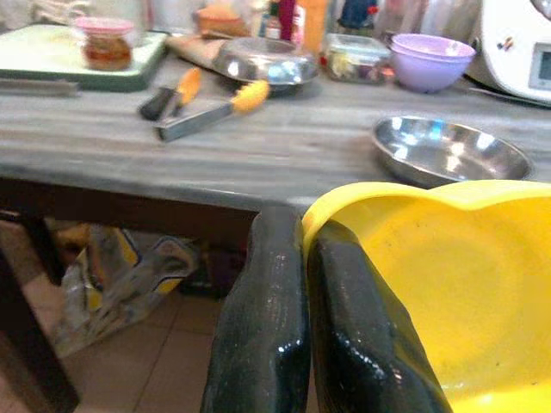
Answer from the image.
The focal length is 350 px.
Q: What's the camera depth reading for the spot at pixel (343, 35) (cm)?
A: 67.9
Q: How far is the spot at pixel (70, 241) beyond the spot at pixel (536, 64) as seen from the camera (cm)?
A: 45.4
Q: Next: depth of the spot at pixel (205, 255) minus depth of the spot at pixel (224, 64). (Unit: cm)
A: 48.9
Q: How far apart are the spot at pixel (343, 35) and the spot at pixel (224, 64) in real space, point to point (cm)?
A: 29.4
Q: How far is the spot at pixel (84, 132) from where the picture was taken (cm)?
A: 37.5
Q: Depth reading at the spot at pixel (174, 154) (cm)?
A: 35.3
